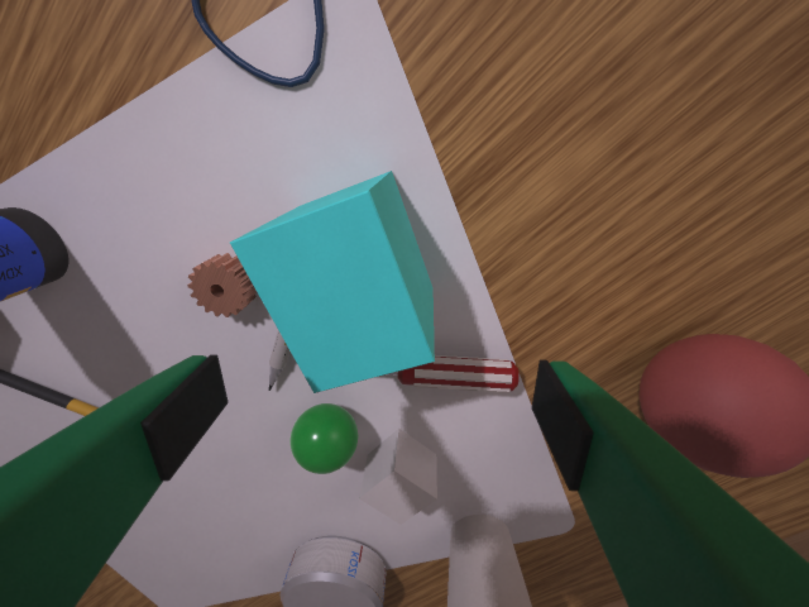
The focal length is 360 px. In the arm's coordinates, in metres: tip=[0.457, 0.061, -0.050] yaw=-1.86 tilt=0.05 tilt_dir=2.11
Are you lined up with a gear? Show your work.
Gear: pixel (226, 277)
Where the gripper would land: (387, 336)
Gap right in the picture ≈ -0.094 m
Gap up in the picture ≈ -0.001 m
Picture right, in the arm's axes = (cos(yaw), sin(yaw)) = (cos(-1.86), sin(-1.86)) = (-0.285, -0.958)
Picture up, in the arm's axes = (-sin(yaw), cos(yaw)) = (0.958, -0.285)
Move = gap right × picture right + gap up × picture up = -0.094 × (-0.285, -0.958) + (-0.001) × (0.958, -0.285) = (0.026, 0.090) m
Goal = tip + move = (0.457, 0.061) + (0.026, 0.090) = (0.483, 0.151) m
Distance to move = √(0.026² + 0.090²) = 0.094 m
Lined up (within 0.02 m)? 0.094 ≥ 0.02, so no
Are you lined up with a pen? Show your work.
Pen: pixel (46, 393)
Where the gripper would land: (387, 336)
Gap right in the picture ≈ -0.250 m
Gap up in the picture ≈ -0.094 m
Picture right, in the arm's axes = (cos(yaw), sin(yaw)) = (cos(-1.86), sin(-1.86)) = (-0.285, -0.958)
Picture up, in the arm's axes = (-sin(yaw), cos(yaw)) = (0.958, -0.285)
Move = gap right × picture right + gap up × picture up = -0.250 × (-0.285, -0.958) + (-0.094) × (0.958, -0.285) = (-0.019, 0.266) m
Goal = tip + move = (0.457, 0.061) + (-0.019, 0.266) = (0.438, 0.327) m
Distance to move = √((-0.019)² + 0.266²) = 0.267 m
Lined up (within 0.02 m)? 0.267 ≥ 0.02, so no
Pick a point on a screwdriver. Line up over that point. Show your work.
Screwdriver: pixel (463, 374)
Where the gripper would land: (387, 336)
Gap right in the picture ≈ 0.037 m
Gap up in the picture ≈ -0.057 m
Picture right, in the arm's axes = (cos(yaw), sin(yaw)) = (cos(-1.86), sin(-1.86)) = (-0.285, -0.958)
Picture up, in the arm's axes = (-sin(yaw), cos(yaw)) = (0.958, -0.285)
Move = gap right × picture right + gap up × picture up = 0.037 × (-0.285, -0.958) + (-0.057) × (0.958, -0.285) = (-0.065, -0.019) m
Goal = tip + move = (0.457, 0.061) + (-0.065, -0.019) = (0.392, 0.042) m
Distance to move = √((-0.065)² + (-0.019)²) = 0.068 m
Lined up to begin with (within 0.02 m)? 0.068 ≥ 0.02, so no
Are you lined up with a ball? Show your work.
Ball: pixel (324, 438)
Where the gripper would land: (387, 336)
Gap right in the picture ≈ -0.043 m
Gap up in the picture ≈ -0.093 m
Picture right, in the arm's axes = (cos(yaw), sin(yaw)) = (cos(-1.86), sin(-1.86)) = (-0.285, -0.958)
Picture up, in the arm's axes = (-sin(yaw), cos(yaw)) = (0.958, -0.285)
Move = gap right × picture right + gap up × picture up = -0.043 × (-0.285, -0.958) + (-0.093) × (0.958, -0.285) = (-0.077, 0.068) m
Goal = tip + move = (0.457, 0.061) + (-0.077, 0.068) = (0.380, 0.129) m
Distance to move = √((-0.077)² + 0.068²) = 0.103 m
Lined up (within 0.02 m)? 0.103 ≥ 0.02, so no
